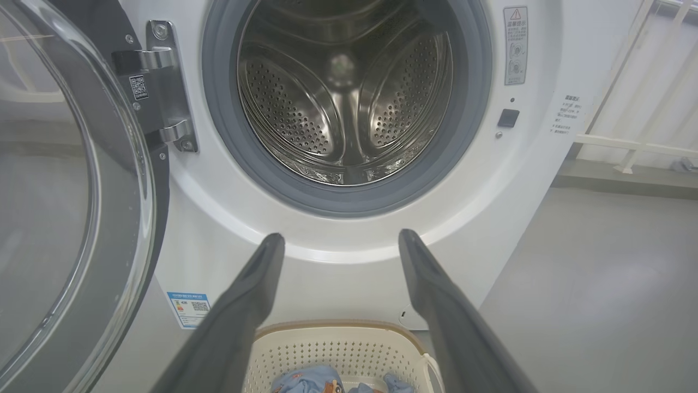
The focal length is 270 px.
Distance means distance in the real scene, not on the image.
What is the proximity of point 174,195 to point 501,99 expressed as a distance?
42.4 cm

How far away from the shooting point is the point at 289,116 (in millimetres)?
611

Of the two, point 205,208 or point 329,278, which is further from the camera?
point 329,278

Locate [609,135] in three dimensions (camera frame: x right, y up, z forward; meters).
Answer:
(1.347, 0.396, 1.334)

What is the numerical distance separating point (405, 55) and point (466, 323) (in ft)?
2.043

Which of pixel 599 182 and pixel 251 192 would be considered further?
pixel 599 182

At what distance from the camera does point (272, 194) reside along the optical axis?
0.371 metres

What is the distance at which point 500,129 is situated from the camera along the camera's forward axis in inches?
13.36

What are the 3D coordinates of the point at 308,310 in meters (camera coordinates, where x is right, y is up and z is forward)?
(-0.073, -0.179, 0.488)

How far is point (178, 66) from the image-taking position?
0.901ft

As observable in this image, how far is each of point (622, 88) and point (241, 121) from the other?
5.816 ft

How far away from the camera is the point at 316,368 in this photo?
43.4cm

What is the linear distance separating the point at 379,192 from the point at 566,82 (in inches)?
9.98

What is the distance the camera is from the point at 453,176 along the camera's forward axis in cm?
37.6

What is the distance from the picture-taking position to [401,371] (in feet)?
1.438

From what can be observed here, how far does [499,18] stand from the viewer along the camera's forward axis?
27.3cm

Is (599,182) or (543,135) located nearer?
(543,135)

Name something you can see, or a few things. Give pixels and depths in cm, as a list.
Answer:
- hinge bracket (168, 88): 27.2 cm
- washing machine (218, 245): 39.0 cm
